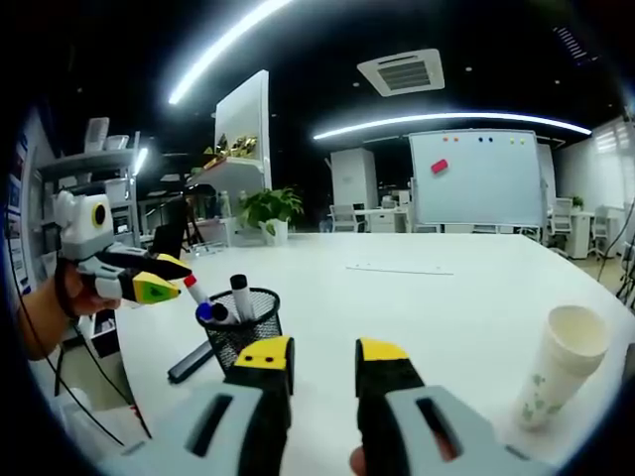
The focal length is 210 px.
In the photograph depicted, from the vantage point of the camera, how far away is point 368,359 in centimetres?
8.3

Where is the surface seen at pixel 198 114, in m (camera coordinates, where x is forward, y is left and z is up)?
(2.563, 2.155, 2.092)

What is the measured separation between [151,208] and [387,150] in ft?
25.613

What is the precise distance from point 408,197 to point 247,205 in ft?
16.893

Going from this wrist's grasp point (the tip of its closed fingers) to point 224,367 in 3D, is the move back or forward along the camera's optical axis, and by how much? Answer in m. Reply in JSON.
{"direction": "forward", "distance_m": 0.032}

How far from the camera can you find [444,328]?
0.248 m

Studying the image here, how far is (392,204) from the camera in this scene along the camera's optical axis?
5464 millimetres

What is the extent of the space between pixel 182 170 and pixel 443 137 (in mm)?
1641

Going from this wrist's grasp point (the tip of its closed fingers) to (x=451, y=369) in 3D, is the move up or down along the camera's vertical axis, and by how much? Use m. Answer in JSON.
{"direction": "down", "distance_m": 0.091}

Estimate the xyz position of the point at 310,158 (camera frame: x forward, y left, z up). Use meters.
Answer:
(5.489, 0.467, 2.233)

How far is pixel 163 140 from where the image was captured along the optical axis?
113.07 inches

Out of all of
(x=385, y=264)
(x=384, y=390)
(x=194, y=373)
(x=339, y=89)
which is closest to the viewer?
(x=384, y=390)

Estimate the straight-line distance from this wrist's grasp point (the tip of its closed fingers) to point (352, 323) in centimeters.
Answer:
19.7

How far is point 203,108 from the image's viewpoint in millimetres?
2444

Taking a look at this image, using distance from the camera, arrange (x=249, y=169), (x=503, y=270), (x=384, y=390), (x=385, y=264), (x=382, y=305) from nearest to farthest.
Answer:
(x=384, y=390), (x=382, y=305), (x=503, y=270), (x=385, y=264), (x=249, y=169)

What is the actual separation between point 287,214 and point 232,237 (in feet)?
1.223

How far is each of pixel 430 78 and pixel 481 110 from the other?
5.958 feet

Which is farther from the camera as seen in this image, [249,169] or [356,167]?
[356,167]

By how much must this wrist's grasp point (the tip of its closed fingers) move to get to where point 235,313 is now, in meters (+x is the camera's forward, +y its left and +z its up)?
(0.086, 0.117, -0.032)

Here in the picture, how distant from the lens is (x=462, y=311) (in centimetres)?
27.9

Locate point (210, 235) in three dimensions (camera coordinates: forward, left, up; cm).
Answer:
(118.7, 74.0, 2.0)

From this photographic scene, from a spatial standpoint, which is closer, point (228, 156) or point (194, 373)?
point (194, 373)

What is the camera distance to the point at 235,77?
76.08 inches

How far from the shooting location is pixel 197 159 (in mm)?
1041

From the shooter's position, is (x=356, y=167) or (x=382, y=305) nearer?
(x=382, y=305)

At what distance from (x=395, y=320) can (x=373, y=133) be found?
5.553 meters

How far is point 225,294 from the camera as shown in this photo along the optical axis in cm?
21.5
